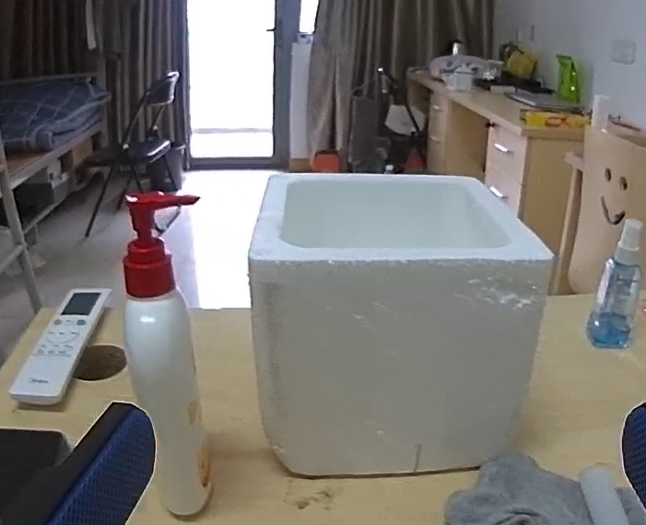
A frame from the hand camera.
- farthest of the point at (615,155) and the point at (17,287): The point at (17,287)
- the point at (480,96) distance from lens: 7.7 feet
- the point at (199,79) z-depth: 12.1 feet
- the point at (480,96)–the point at (17,287) distance: 7.2 feet
- the point at (411,153) to the point at (199,79) straight line: 5.3 feet
- the point at (411,153) distance from lens: 10.1 feet
